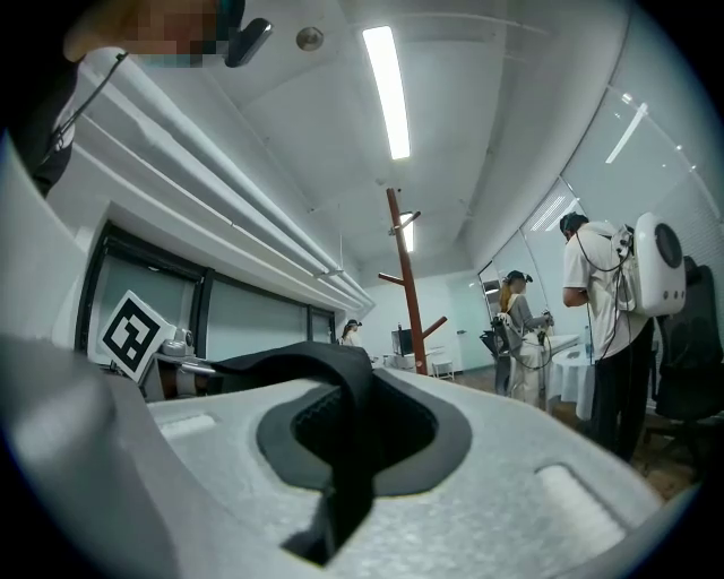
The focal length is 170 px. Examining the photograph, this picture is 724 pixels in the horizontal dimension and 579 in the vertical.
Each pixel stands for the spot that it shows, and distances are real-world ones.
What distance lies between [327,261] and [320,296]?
3.150ft

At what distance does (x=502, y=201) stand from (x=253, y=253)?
3.798 meters

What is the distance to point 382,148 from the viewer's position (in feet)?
6.240

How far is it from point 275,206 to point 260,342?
1.598 meters

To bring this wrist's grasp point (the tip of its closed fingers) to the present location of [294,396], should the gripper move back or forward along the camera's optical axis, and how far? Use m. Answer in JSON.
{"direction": "back", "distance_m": 0.042}

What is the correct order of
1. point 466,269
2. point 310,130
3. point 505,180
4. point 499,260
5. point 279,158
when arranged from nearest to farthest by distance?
point 310,130 → point 279,158 → point 505,180 → point 499,260 → point 466,269

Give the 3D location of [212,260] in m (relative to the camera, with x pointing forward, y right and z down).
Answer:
(1.214, -1.349, -0.227)

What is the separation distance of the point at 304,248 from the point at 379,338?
133.05 inches

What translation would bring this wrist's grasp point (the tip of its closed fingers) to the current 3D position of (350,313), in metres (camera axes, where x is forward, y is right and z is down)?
(3.900, -0.325, 0.604)

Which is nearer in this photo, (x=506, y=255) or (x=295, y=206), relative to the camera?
(x=295, y=206)

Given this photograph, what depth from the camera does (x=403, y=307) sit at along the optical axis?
14.457 ft

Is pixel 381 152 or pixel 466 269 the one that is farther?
pixel 466 269

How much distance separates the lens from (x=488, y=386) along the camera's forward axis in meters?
2.525

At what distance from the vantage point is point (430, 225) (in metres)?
3.726

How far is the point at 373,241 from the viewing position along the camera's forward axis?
13.063 ft

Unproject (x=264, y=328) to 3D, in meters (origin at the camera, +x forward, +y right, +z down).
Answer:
(1.945, -1.261, 0.535)

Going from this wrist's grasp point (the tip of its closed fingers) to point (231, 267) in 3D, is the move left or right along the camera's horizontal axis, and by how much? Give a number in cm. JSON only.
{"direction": "left", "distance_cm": 124.3}

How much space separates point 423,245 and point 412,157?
2.763m

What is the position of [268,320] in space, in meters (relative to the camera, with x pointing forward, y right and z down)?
(2.041, -1.246, 0.451)

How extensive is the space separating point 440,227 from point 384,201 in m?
1.802

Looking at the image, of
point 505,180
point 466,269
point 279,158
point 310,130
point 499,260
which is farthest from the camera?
point 466,269

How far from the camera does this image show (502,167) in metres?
1.987

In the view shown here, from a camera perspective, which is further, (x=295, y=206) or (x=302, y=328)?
(x=302, y=328)

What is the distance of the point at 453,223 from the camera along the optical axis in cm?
369.0

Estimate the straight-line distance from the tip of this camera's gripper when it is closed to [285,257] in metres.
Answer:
1.843

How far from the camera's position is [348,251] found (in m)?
4.204

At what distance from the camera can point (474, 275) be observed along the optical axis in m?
4.080
